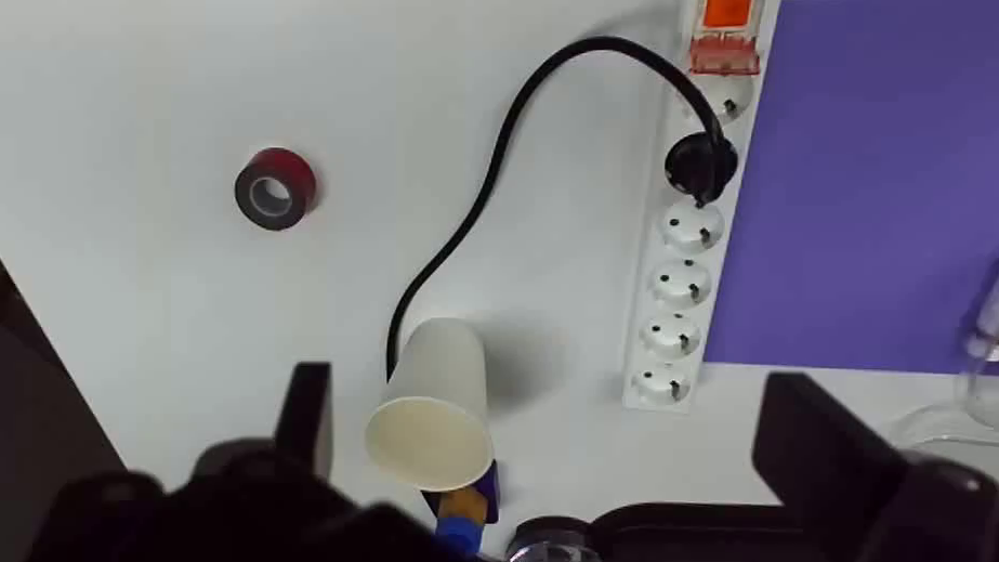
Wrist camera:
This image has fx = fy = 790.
Q: Tell me the width of the red tape roll in the real world. No need to be exact. Spell it out.
A: six centimetres
Q: Tell me the distance between the red tape roll at (x=276, y=190) and the black plug at (x=693, y=167). No need to be exact. Spell it out.
A: twenty-seven centimetres
Q: Now determine: the red tape roll or the black plug, which is farther from the camera?
A: the red tape roll
Q: Camera distance of the white cup? No need to be exact. Spell it out.
A: fifty-five centimetres
